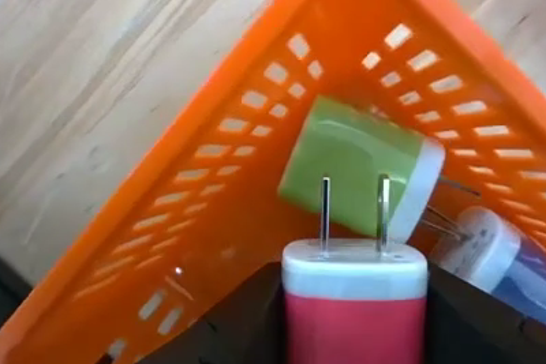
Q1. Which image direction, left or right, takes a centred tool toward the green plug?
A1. right

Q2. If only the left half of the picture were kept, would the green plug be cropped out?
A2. yes

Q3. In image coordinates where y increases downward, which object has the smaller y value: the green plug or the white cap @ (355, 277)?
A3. the green plug

